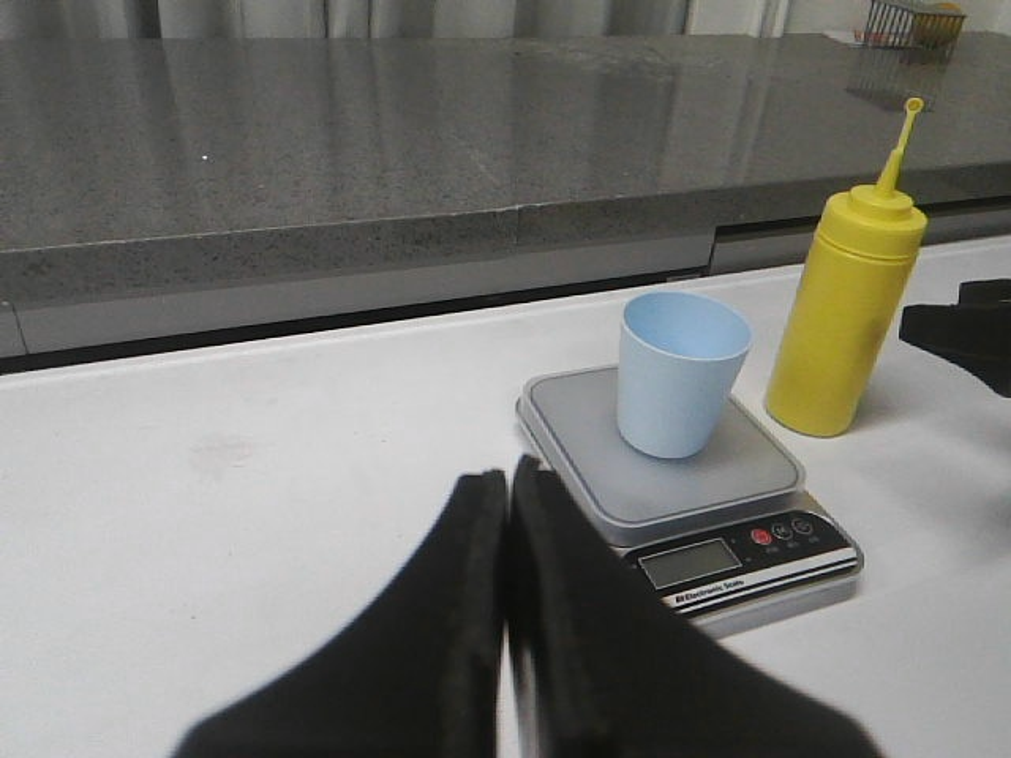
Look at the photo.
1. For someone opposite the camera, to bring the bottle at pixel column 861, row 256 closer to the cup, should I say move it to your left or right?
right
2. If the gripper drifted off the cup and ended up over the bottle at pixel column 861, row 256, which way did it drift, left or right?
right
